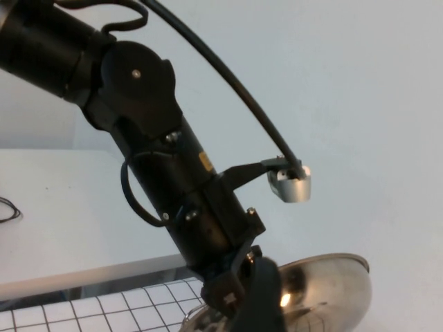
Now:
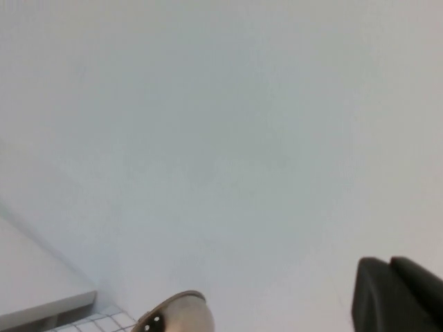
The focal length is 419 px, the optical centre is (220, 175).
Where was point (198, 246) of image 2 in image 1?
[312, 212]
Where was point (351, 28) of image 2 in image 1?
out of view
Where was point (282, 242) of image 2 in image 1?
[426, 211]
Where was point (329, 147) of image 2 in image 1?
out of view
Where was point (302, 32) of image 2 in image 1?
out of view
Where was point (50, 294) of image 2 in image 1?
[158, 253]
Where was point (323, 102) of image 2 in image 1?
out of view
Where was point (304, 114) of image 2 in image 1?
out of view
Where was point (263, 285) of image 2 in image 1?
[395, 265]
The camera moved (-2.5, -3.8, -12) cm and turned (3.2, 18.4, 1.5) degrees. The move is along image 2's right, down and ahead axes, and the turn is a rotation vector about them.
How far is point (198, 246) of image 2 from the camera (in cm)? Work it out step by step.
Match in image 1: (312, 212)
Lens distortion: small
With the camera's turn undone = (312, 212) rotated by (-3.2, -18.4, -1.5) degrees = (177, 234)
Parallax in x = 177 - 198 = -21 px
Pixels from centre = 177 - 220 = -43 px
Depth = (focal length × move right - pixels from centre × move ahead) / parallax = (419 × (-2.5) - (-43) × (-12)) / (-21) = (-1047.5 - 516) / (-21) = -1563.5 / (-21) = 74.5 cm
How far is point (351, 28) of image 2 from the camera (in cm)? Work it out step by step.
Match in image 1: out of view, so can't triangulate
Estimated depth ≈ 58.5 cm
